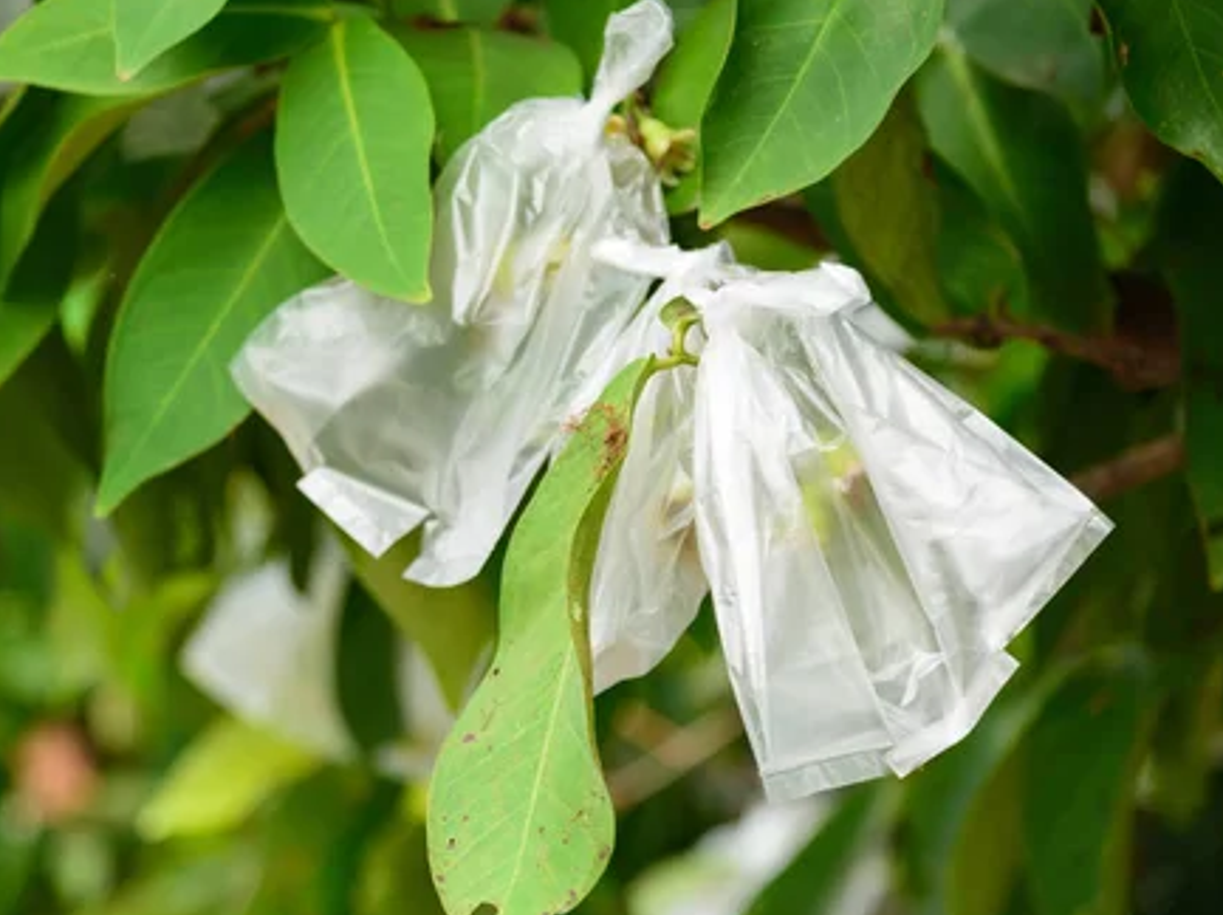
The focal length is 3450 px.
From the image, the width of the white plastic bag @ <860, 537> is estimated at 4 inches.
